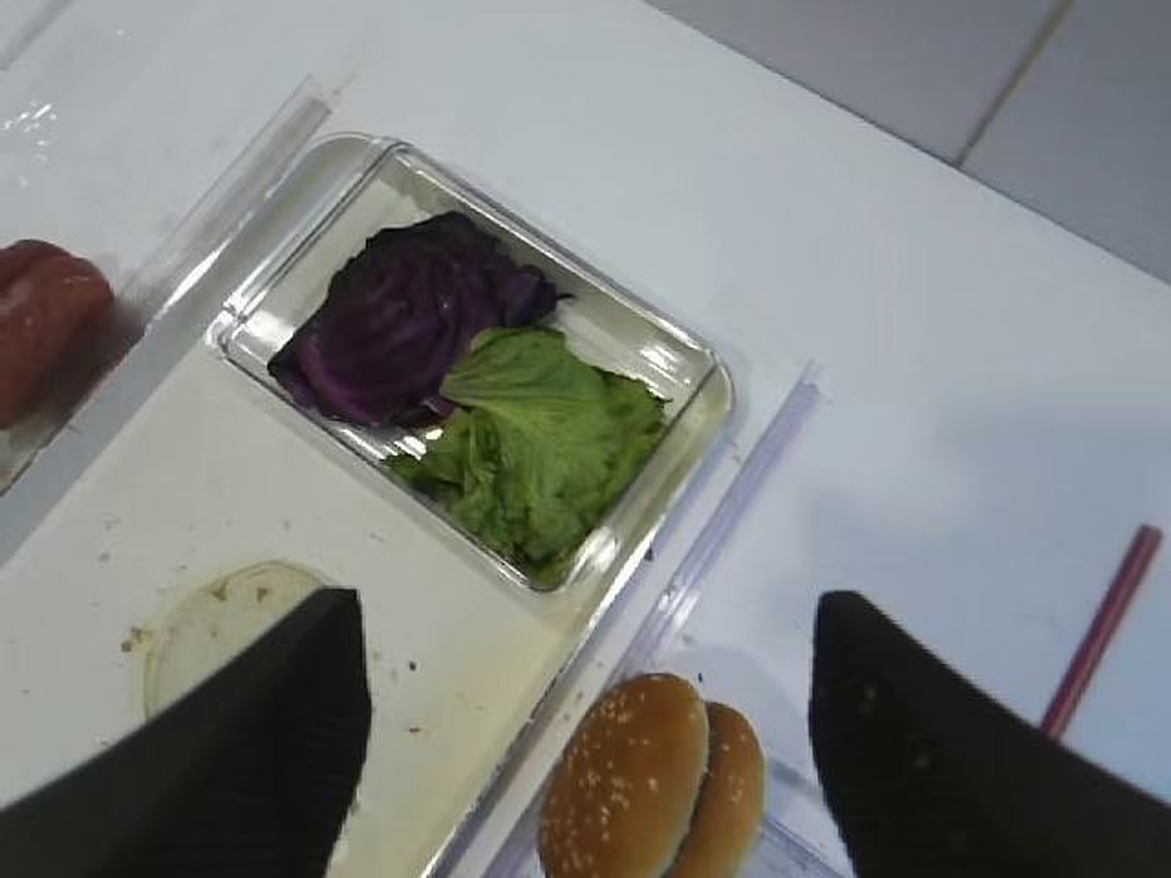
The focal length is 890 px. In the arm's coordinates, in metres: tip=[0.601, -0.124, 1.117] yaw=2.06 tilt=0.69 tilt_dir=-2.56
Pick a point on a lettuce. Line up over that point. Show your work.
Lettuce: pixel (542, 439)
Spot straight below the gripper: (631, 681)
Error right in the picture ≈ -0.040 m
Error up in the picture ≈ 0.104 m
Picture right, in the arm's axes = (cos(yaw), sin(yaw)) = (cos(2.06), sin(2.06)) = (-0.470, 0.883)
Picture up, in the arm's axes = (-sin(yaw), cos(yaw)) = (-0.883, -0.470)
Move = error right × picture right + error up × picture up = -0.040 × (-0.470, 0.883) + 0.104 × (-0.883, -0.470) = (-0.073, -0.084) m
New position = tip + move = (0.601, -0.124) + (-0.073, -0.084) = (0.528, -0.208) m
Distance to move = √((-0.073)² + (-0.084)²) = 0.111 m
Lined up before the move (within 0.02 m)? 0.111 ≥ 0.02, so no
